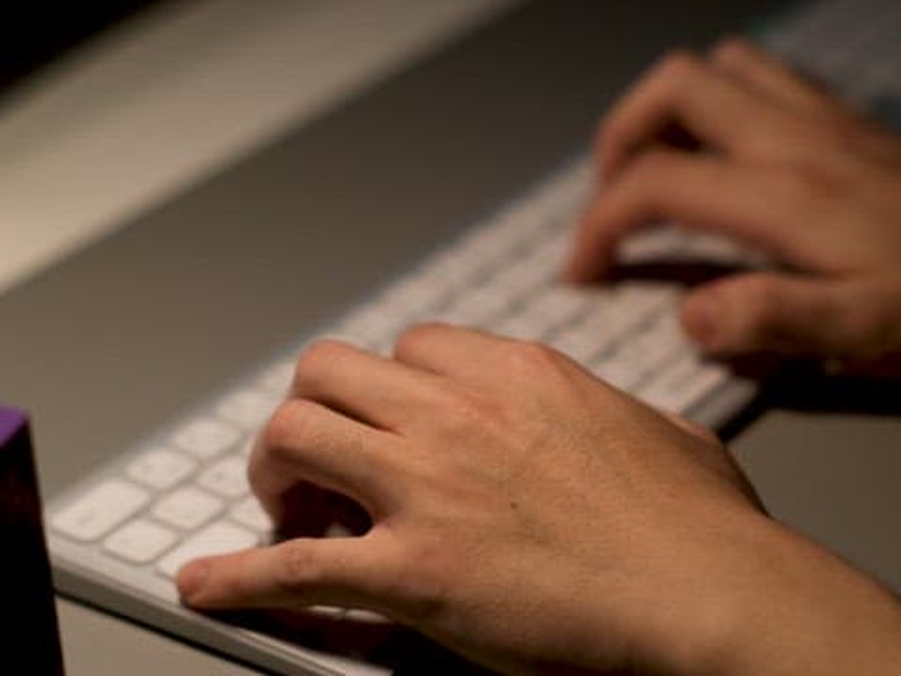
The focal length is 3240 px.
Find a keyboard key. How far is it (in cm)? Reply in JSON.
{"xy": [207, 545], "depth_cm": 59.9}
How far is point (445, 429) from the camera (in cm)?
59.6
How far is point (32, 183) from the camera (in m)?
0.740
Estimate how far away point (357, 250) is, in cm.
71.9
